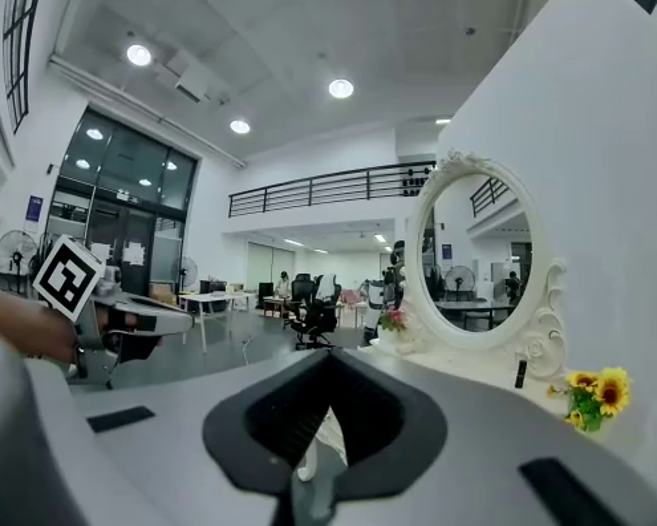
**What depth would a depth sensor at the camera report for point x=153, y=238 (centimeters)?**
I'd say 402 cm.

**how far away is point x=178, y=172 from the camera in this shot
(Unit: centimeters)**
That's 441 cm.

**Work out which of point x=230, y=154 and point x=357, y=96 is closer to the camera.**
The nearer one is point x=357, y=96.

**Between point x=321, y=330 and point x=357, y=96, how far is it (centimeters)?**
I'd say 470 cm.

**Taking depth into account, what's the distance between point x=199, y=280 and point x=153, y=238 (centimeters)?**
The distance is about 164 cm.

